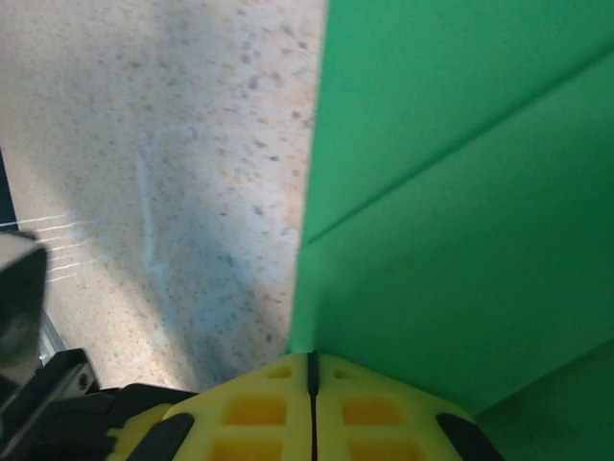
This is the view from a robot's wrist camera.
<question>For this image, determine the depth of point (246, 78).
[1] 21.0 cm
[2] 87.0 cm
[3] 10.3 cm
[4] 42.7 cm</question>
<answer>[3]</answer>
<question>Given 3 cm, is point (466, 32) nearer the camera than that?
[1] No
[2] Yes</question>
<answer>[1]</answer>
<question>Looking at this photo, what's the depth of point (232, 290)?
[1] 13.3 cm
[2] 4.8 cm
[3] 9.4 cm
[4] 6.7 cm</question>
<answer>[1]</answer>
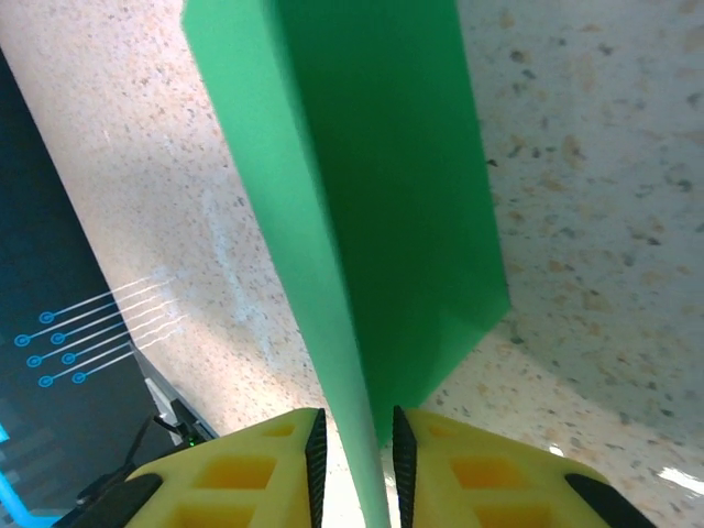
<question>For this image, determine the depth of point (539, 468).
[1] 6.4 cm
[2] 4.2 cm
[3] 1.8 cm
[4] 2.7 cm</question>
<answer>[1]</answer>
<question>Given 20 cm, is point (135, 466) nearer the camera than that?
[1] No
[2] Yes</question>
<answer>[1]</answer>
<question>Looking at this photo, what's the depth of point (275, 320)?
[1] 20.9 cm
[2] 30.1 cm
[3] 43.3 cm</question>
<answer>[1]</answer>
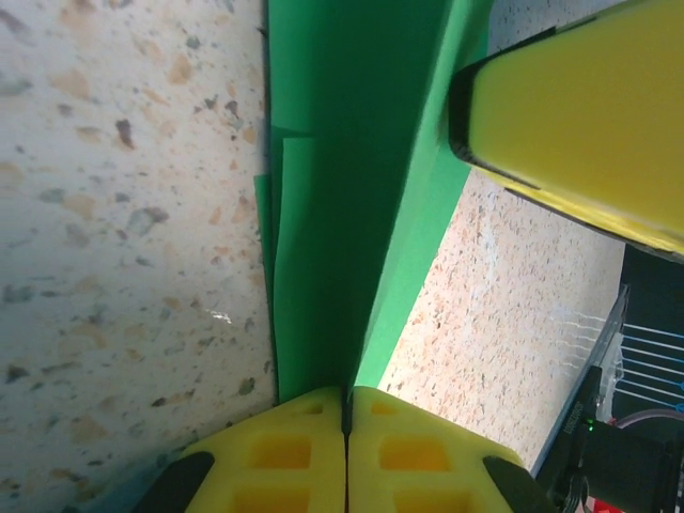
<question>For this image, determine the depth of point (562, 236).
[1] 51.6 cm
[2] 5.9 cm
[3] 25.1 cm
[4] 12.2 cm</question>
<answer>[3]</answer>
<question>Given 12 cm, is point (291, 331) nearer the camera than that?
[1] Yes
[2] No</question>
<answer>[1]</answer>
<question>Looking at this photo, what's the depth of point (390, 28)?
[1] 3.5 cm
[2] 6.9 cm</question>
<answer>[2]</answer>
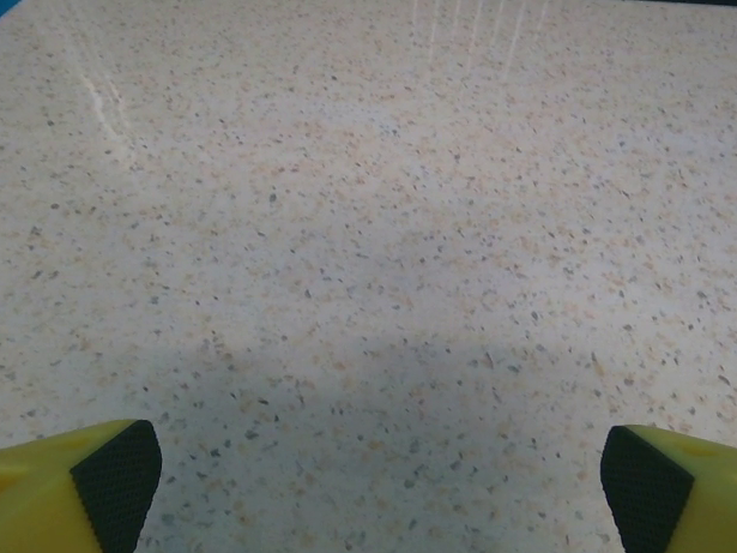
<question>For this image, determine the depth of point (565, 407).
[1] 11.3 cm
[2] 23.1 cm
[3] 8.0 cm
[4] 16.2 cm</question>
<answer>[4]</answer>
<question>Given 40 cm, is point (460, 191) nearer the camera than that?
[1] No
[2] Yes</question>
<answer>[2]</answer>
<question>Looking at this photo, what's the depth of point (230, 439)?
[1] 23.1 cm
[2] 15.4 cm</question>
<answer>[2]</answer>
